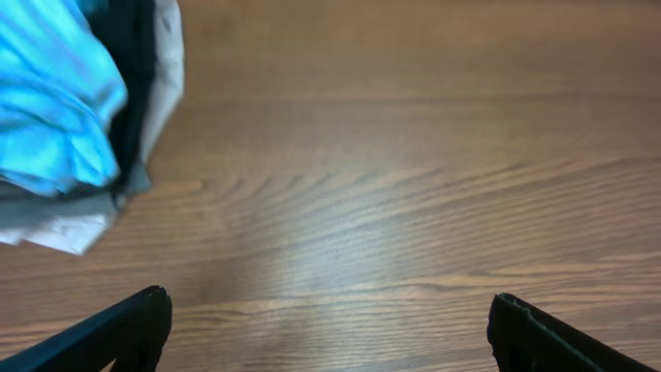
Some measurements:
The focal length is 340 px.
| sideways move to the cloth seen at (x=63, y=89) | left 0.167 m |
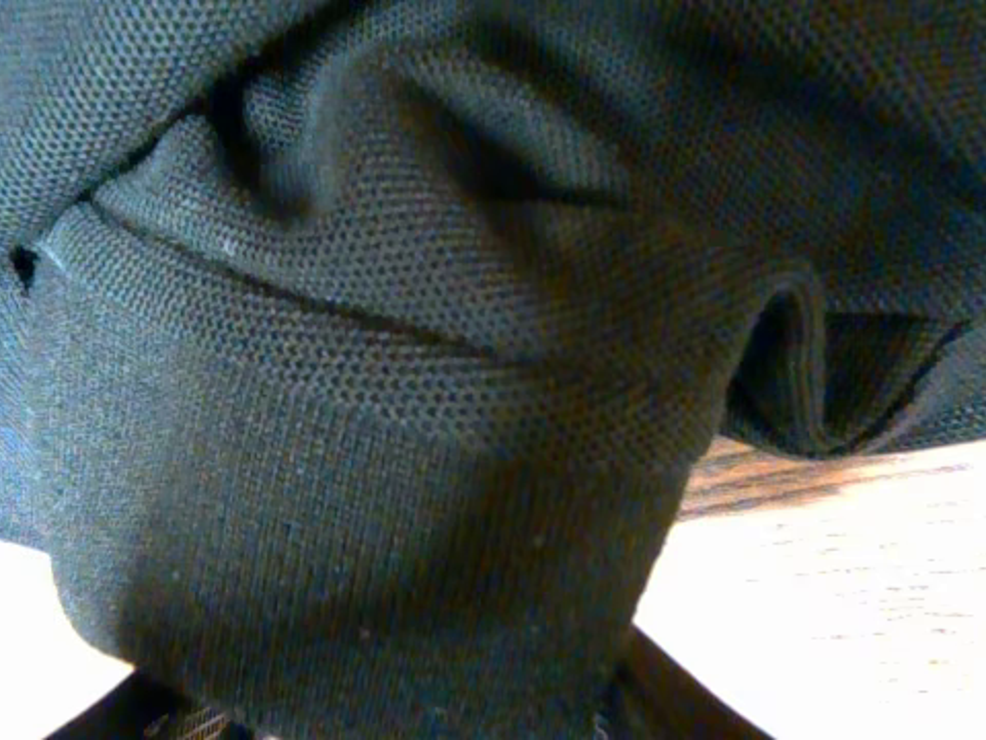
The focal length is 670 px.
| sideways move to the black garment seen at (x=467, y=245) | right 0.005 m |
